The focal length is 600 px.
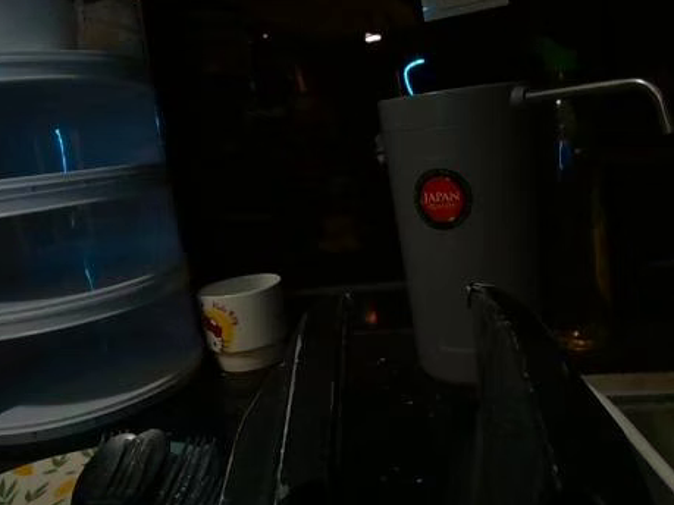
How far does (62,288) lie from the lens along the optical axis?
52.3 centimetres

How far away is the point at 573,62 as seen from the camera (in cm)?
48.1

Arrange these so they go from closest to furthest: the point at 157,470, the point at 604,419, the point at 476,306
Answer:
the point at 604,419, the point at 476,306, the point at 157,470

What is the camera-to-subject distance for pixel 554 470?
2.56 inches

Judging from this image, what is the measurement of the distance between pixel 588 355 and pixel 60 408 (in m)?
0.454

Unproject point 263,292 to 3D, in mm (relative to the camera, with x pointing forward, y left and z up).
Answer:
(589, 73, -38)

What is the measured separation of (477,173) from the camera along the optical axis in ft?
1.448

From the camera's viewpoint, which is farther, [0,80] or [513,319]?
[0,80]

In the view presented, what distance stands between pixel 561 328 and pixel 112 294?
1.285 ft

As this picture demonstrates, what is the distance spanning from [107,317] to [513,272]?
1.173 ft

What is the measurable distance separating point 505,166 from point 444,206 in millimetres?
56

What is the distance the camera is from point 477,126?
0.435 m

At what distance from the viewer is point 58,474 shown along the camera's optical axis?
0.397 meters

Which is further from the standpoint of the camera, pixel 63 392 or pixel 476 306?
pixel 63 392

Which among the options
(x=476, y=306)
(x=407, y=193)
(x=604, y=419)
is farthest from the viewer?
(x=407, y=193)

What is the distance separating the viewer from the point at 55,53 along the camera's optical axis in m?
0.484

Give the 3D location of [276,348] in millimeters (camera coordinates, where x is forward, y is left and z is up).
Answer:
(610, 62, -95)

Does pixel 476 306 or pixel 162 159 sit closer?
pixel 476 306

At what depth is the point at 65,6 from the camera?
0.503m

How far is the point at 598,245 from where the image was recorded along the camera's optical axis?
1.634 feet

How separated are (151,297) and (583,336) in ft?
1.282

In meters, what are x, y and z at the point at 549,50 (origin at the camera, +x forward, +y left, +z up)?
(0.488, -0.181, 0.173)
